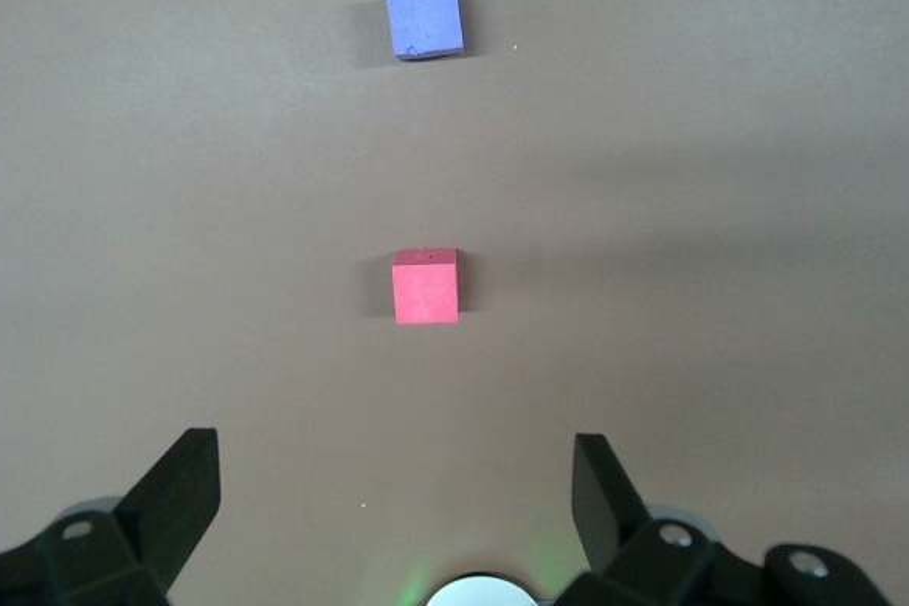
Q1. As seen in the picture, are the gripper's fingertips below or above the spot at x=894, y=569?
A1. above

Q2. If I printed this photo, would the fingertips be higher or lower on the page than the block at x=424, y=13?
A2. lower

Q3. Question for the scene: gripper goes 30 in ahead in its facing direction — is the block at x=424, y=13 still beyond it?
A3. no

